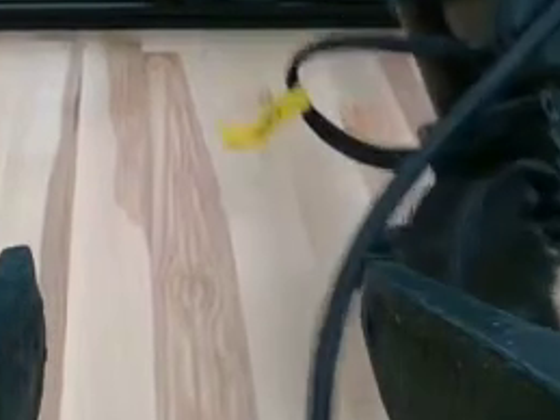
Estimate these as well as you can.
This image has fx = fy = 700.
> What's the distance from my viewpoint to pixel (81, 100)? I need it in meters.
Maybe 0.47 meters.
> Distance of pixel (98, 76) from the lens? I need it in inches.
About 20 inches.
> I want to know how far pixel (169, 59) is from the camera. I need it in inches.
Looks like 20 inches.
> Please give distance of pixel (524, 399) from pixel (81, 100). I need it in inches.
About 17 inches.
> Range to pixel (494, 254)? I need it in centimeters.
Close to 27 centimeters.
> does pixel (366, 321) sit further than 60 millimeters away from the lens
Yes.
